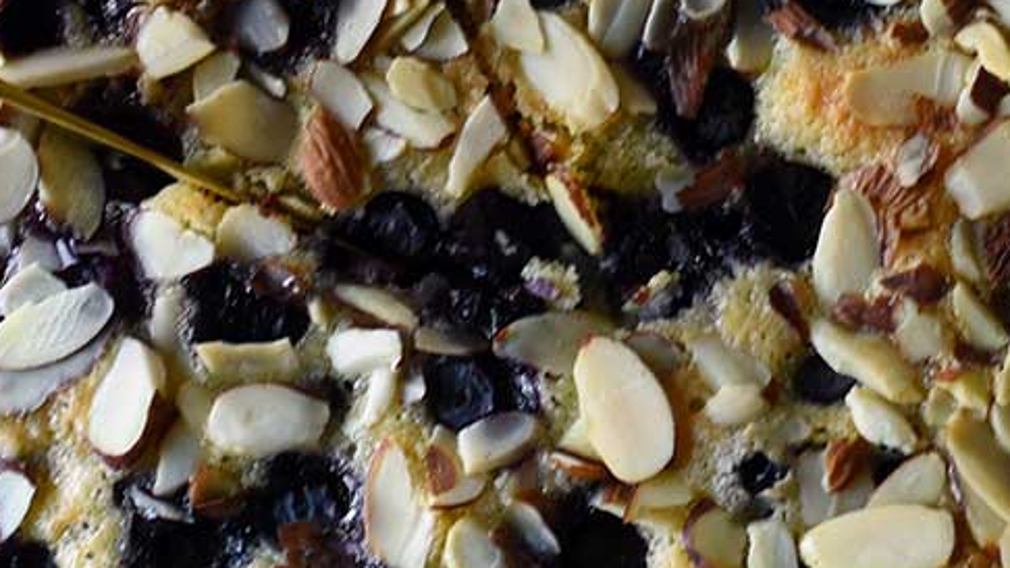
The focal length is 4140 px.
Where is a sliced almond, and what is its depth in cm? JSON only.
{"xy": [882, 541], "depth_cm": 61.1}
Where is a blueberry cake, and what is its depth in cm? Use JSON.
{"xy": [628, 348], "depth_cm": 61.7}
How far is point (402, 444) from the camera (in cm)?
61.9
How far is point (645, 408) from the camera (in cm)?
61.3
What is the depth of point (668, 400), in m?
0.615
